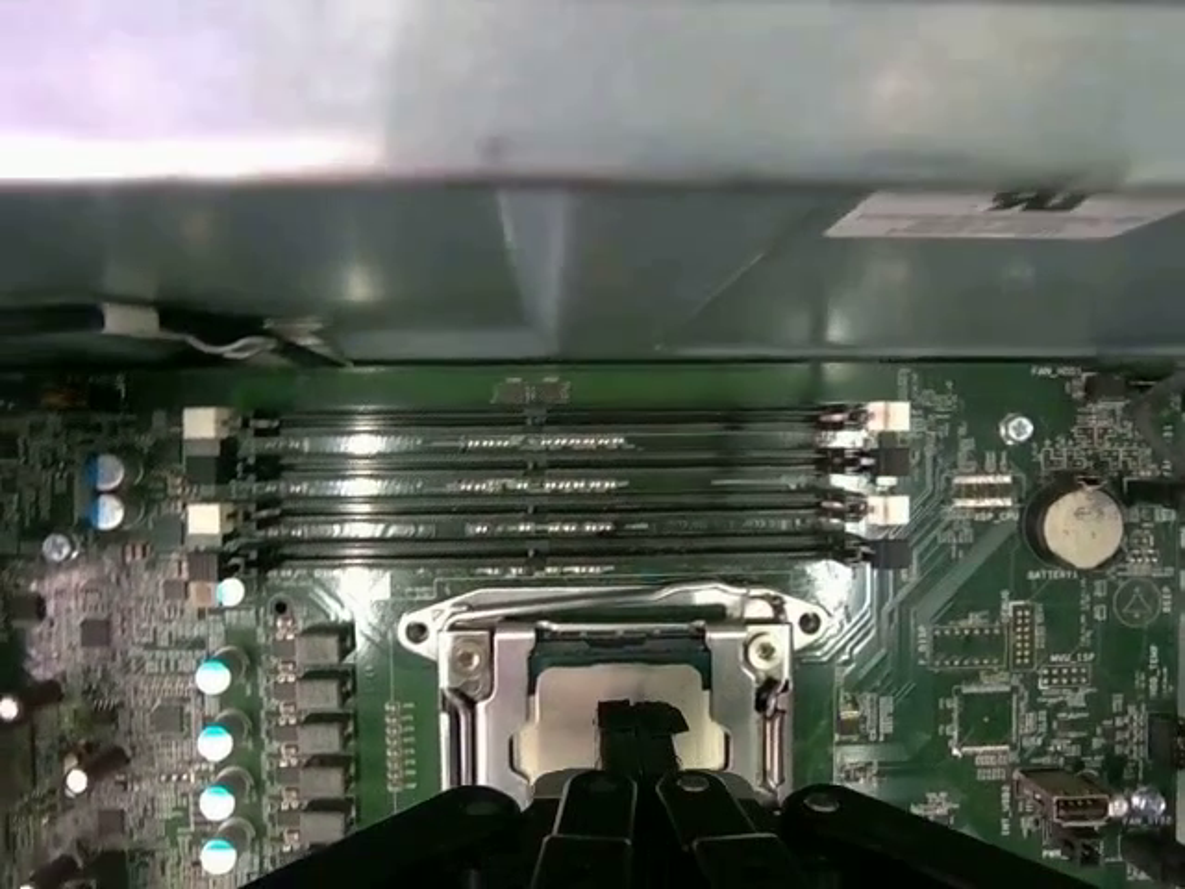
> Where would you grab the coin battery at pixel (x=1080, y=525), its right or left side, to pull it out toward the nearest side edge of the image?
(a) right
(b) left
a
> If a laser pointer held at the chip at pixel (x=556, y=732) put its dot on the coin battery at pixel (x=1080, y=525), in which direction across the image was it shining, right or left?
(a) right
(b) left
a
